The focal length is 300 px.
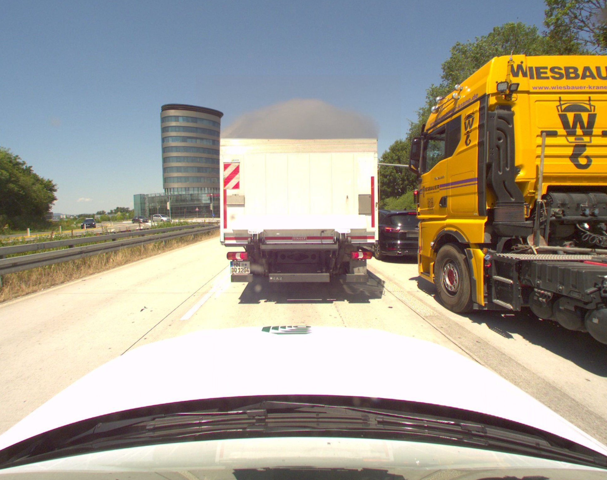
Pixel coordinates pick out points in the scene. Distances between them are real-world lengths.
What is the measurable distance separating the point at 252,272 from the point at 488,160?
13.0 feet

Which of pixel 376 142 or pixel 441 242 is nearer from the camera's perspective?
pixel 376 142

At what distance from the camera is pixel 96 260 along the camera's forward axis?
28.4 feet

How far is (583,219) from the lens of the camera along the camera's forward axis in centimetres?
414

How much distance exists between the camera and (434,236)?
5.45 metres

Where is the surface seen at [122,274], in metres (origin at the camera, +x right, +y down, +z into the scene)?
(-4.77, 0.87, 7.67)

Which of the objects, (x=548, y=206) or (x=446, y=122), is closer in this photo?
(x=548, y=206)

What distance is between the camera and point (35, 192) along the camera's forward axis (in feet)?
121

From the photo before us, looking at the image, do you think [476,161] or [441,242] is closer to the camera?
[476,161]

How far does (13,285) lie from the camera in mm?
5980

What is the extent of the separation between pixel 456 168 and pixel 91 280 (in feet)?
26.3

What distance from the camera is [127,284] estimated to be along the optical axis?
649 cm

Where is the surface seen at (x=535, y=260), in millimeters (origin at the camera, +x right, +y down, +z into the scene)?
(2592, 207, 3657)

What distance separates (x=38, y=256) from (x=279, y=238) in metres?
5.82

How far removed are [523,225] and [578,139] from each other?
135 centimetres

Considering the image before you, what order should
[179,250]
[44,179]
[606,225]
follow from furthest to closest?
[44,179] > [179,250] > [606,225]

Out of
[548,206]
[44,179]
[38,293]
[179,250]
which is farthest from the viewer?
[44,179]

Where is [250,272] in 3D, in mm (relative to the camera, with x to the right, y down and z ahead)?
(-960, 556, 5331)

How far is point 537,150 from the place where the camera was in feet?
13.2

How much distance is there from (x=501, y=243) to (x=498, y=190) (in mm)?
1187

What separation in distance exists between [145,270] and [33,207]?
51.3m

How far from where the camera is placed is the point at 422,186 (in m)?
5.82

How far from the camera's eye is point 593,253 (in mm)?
4083
